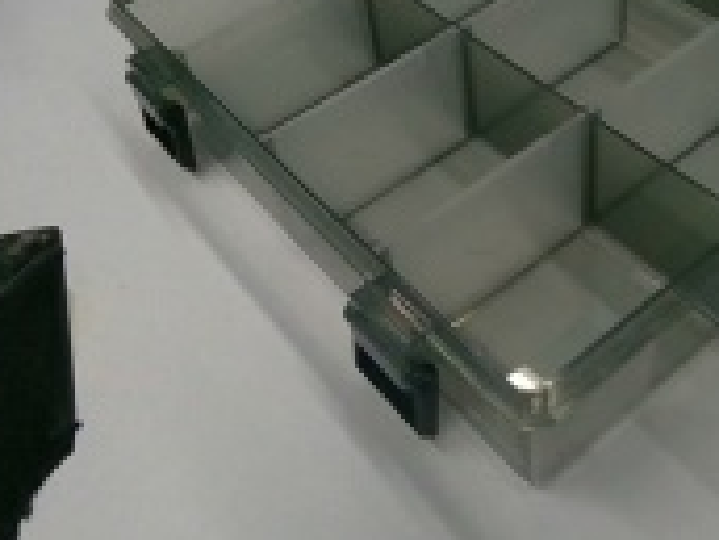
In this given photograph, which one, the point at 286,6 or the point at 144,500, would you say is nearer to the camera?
the point at 144,500

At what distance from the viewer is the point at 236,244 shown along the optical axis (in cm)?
26.1

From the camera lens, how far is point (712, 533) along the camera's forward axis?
187 millimetres

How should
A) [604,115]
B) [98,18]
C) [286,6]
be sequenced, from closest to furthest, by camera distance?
[604,115] → [286,6] → [98,18]

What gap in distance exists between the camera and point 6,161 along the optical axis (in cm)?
30.3

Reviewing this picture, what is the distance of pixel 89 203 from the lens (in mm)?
284

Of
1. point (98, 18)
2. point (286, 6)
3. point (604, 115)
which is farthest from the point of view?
point (98, 18)

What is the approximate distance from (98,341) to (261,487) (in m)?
0.07

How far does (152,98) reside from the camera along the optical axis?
0.26 m

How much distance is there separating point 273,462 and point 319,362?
28 millimetres

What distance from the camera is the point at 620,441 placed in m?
0.20

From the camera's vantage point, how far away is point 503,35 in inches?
9.95

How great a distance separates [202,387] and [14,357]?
0.15 m

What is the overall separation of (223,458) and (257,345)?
0.103 feet

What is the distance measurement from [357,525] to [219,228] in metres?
0.10

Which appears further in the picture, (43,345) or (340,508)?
(340,508)

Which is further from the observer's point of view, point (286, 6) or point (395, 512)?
point (286, 6)

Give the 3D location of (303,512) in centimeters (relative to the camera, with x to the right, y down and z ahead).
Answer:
(-1.2, 5.3, 20.7)

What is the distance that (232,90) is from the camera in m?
0.27

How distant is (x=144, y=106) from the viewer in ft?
0.89

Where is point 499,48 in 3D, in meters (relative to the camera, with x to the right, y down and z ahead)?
(0.040, -0.064, 0.254)

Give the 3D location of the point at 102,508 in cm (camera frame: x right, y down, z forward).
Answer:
(-5.8, 5.4, 21.7)

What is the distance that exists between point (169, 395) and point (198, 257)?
44mm
